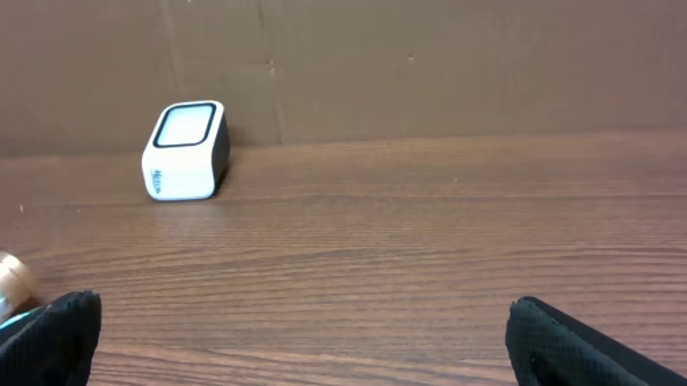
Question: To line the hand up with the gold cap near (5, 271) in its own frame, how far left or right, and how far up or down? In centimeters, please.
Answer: Move the gripper 24.9 cm left and 16.1 cm down.

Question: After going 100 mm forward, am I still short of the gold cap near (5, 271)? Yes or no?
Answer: yes

